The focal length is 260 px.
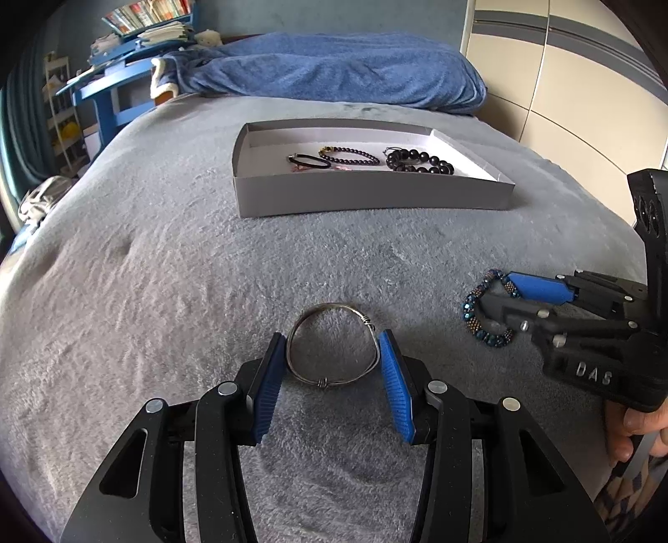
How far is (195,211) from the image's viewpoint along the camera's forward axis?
0.644ft

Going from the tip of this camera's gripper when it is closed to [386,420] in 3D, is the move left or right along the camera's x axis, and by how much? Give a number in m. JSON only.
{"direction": "right", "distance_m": 0.023}

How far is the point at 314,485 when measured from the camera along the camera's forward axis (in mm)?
75

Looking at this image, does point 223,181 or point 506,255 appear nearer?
point 506,255

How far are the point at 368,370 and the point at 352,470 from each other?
4.7 centimetres

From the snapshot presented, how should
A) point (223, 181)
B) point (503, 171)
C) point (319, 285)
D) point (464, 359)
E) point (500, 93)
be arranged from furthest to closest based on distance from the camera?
point (500, 93) → point (503, 171) → point (223, 181) → point (319, 285) → point (464, 359)

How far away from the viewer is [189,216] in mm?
192

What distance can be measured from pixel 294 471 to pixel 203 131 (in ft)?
1.706

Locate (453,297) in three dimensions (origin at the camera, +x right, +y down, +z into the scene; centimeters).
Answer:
(7.6, 1.4, 15.2)

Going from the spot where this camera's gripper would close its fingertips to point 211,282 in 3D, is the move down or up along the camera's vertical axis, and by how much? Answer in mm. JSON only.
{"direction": "up", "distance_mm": 31}

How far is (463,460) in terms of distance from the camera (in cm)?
4.5

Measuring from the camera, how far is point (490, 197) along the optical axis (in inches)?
9.11

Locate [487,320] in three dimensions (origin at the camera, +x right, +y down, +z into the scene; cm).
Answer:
(9.7, 2.8, 14.0)

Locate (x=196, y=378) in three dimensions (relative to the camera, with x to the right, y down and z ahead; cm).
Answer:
(-6.5, 4.8, 10.2)

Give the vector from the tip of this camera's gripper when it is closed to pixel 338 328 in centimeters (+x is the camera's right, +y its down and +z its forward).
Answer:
(0.3, -0.8, 0.0)

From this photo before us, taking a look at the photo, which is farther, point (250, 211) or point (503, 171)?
point (503, 171)

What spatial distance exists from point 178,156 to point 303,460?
37.9 cm

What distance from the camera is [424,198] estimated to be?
0.704 ft

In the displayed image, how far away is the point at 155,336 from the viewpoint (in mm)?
113

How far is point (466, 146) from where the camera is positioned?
1.536 ft

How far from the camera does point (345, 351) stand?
0.122 meters

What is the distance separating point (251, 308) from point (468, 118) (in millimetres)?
1164

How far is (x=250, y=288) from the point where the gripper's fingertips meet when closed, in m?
0.057

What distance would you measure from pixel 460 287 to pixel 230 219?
7.02 inches

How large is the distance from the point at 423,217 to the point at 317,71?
0.892 m

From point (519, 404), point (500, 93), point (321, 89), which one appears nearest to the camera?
point (519, 404)

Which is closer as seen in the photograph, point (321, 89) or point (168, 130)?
point (168, 130)
